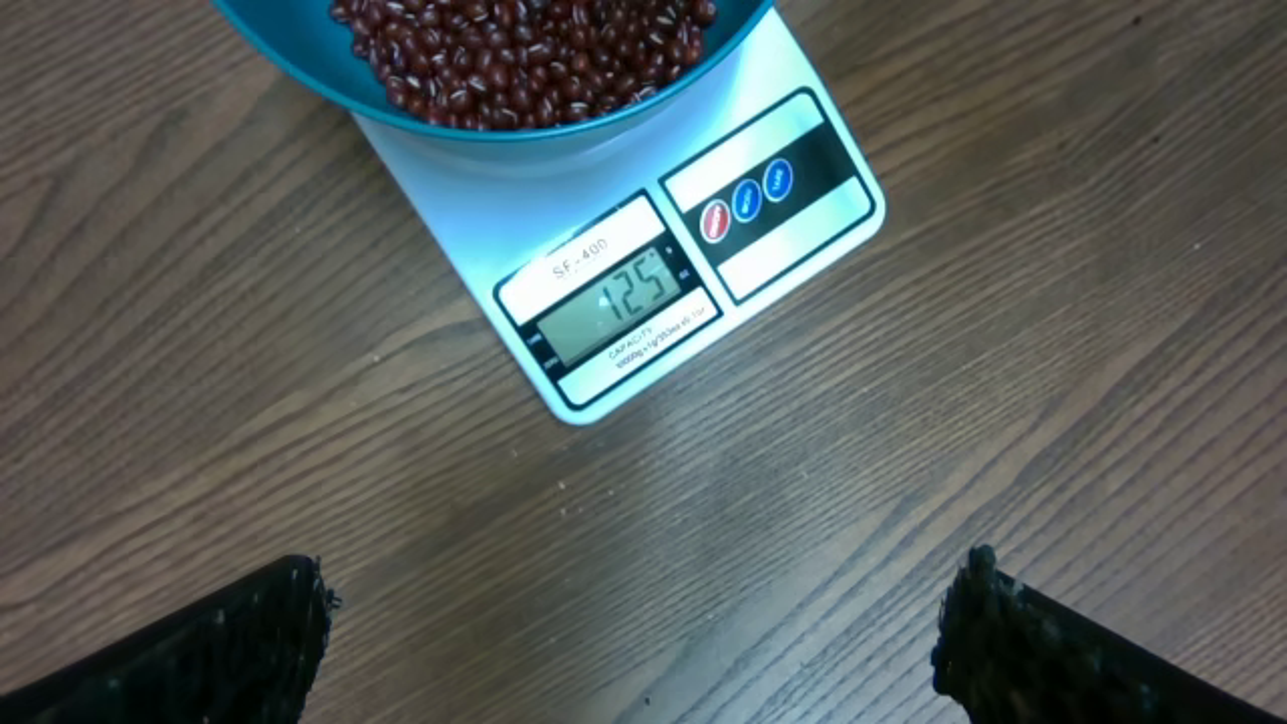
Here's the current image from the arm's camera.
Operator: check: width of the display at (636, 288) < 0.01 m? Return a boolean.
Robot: false
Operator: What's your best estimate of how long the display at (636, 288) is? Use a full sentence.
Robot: The span of the display at (636, 288) along its longest direction is 0.052 m.
